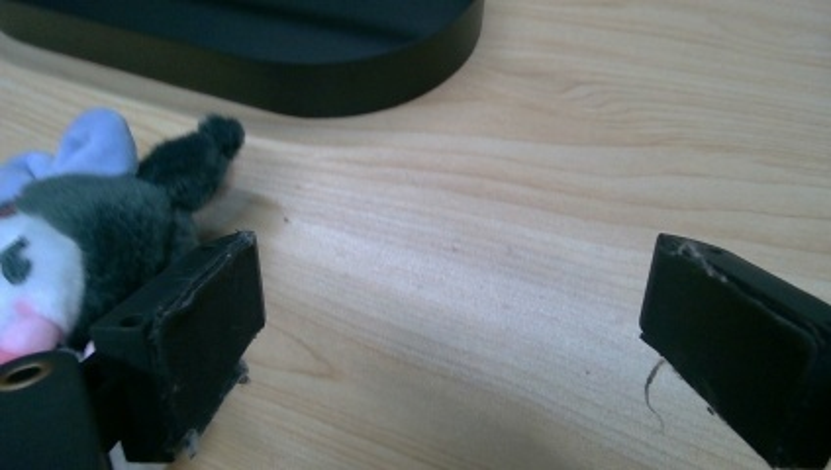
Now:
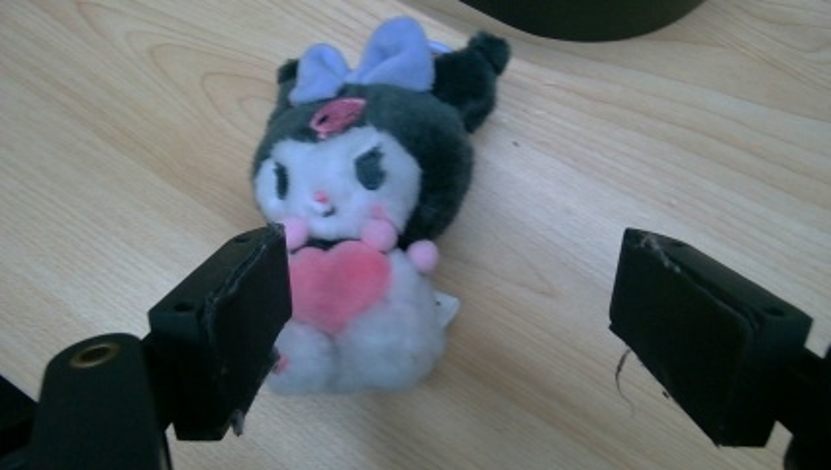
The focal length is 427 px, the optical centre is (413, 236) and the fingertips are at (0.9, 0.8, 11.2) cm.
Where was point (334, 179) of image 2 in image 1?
out of view
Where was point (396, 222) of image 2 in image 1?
[50, 316]
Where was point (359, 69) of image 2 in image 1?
[54, 165]
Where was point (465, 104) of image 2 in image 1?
[173, 181]
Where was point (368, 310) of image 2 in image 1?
out of view
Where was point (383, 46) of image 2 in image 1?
[75, 138]
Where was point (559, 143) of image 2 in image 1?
[333, 212]
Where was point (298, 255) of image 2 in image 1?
out of view
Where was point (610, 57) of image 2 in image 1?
[379, 125]
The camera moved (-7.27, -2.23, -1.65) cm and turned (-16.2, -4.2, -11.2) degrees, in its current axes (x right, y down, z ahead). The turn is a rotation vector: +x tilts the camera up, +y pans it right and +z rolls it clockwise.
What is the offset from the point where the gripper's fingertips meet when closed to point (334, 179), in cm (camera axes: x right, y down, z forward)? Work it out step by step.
Same point in image 1: out of view, so can't triangulate
Estimated depth ≈ 12.1 cm
Right of the camera = (x - centre x) × depth / focal length = (334 - 413) × 12.1 / 427 = -2.2 cm
Down from the camera = (y - centre y) × depth / focal length = (179 - 236) × 12.1 / 427 = -1.6 cm
Offset = (right, down, depth) - fingertips = (-2.2, -1.6, 12.1) - (0.9, 0.8, 11.2) = (-3.1, -2.4, 0.9) cm
Between the fingers? no
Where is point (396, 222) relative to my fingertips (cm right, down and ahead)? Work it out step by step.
Same point in image 1: (50, 316)
Lens distortion: small
With the camera's turn undone = (50, 316) rotated by (16.2, 4.2, 11.2) degrees = (101, 128)
Parallax in x = 101 - 396 = -295 px
Pixels from centre = 101 - 413 = -312 px
Depth = (focal length × move right - pixels from centre × move ahead) / parallax = (427 × (-7.27) - (-312) × (-1.65)) / (-295) = (-3104.29 - 514.8) / (-295) = -3619.09 / (-295) = 12.3 cm
Right of the camera = (x - centre x) × depth / focal length = (396 - 413) × 12.3 / 427 = -0.5 cm
Down from the camera = (y - centre y) × depth / focal length = (222 - 236) × 12.3 / 427 = -0.4 cm
Offset = (right, down, depth) - fingertips = (-0.5, -0.4, 12.3) - (0.9, 0.8, 11.2) = (-1.4, -1.2, 1.1) cm
Between the fingers? maybe
